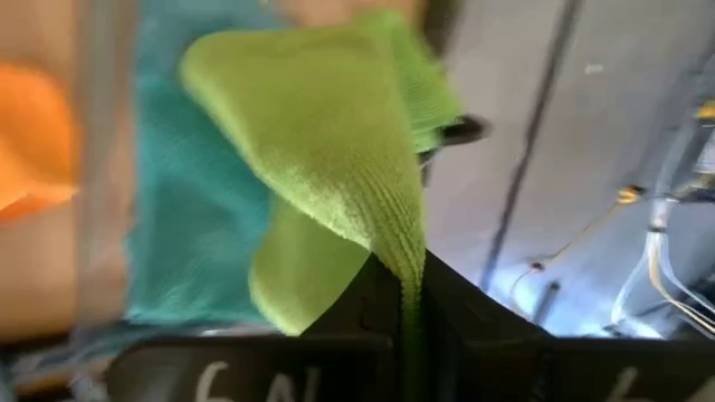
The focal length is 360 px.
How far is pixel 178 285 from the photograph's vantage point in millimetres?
223

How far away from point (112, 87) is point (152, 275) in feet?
0.375

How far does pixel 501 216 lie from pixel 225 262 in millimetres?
1686

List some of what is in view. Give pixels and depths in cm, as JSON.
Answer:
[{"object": "lime green towel", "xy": [404, 259], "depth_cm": 8.7}]

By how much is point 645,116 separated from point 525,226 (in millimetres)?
882

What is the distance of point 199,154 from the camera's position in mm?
209

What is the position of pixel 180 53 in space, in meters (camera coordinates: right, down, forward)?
(-0.098, -0.082, 0.199)

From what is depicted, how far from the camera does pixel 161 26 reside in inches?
7.71

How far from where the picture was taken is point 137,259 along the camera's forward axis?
8.57 inches

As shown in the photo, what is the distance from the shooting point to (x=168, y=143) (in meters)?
0.204

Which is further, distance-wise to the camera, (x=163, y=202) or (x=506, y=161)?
(x=506, y=161)

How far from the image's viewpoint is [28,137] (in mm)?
194

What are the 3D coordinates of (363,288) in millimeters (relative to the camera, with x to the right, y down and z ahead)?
(1, 17, 73)

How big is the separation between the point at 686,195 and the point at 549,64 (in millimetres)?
1732

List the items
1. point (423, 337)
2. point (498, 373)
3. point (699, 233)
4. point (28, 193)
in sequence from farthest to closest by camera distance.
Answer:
point (699, 233) → point (28, 193) → point (423, 337) → point (498, 373)

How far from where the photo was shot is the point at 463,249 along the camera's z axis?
5.638 feet

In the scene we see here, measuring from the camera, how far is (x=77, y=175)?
0.220 m

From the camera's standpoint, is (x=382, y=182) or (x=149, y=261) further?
(x=149, y=261)
